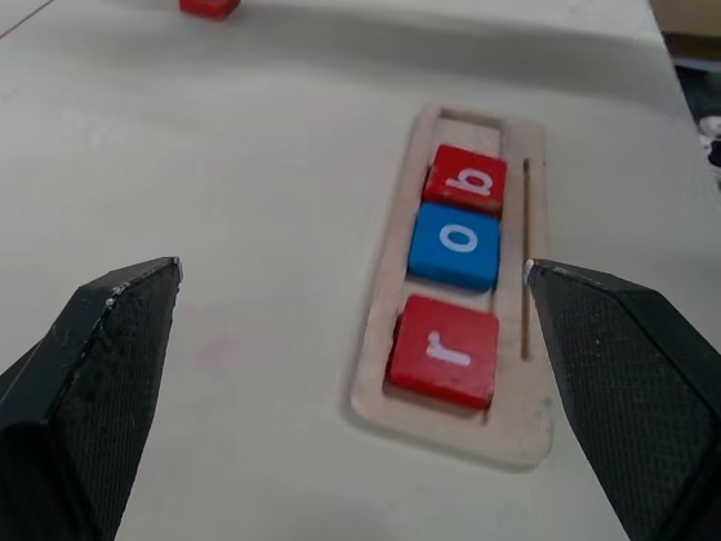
Splitting the image down the middle and listing items per half, on which half's list, left or right, does the wooden tray seen at (x=510, y=437) appear?
=> Right.
Suppose the left side of the image were blacked out. Would the wooden tray seen at (x=510, y=437) be hidden?
=> No.
